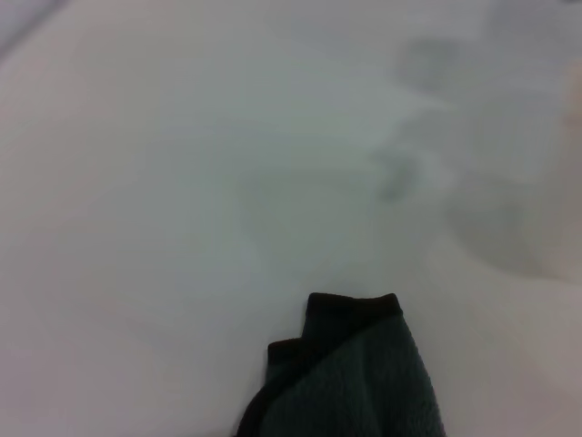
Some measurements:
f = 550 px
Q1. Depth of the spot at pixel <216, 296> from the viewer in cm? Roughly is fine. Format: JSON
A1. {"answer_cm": 24}

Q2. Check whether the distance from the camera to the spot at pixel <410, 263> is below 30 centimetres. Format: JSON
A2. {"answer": true}

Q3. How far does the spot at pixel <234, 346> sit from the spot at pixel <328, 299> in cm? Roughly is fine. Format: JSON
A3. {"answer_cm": 4}

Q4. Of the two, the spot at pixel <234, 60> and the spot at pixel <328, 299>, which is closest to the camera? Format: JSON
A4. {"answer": "spot at pixel <328, 299>"}

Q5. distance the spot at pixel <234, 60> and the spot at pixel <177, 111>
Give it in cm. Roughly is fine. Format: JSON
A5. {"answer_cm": 5}

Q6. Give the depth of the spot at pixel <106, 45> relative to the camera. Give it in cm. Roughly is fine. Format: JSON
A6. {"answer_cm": 35}

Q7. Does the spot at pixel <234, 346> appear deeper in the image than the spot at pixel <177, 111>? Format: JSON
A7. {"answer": false}

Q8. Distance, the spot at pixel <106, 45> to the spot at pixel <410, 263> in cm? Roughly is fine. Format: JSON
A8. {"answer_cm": 23}

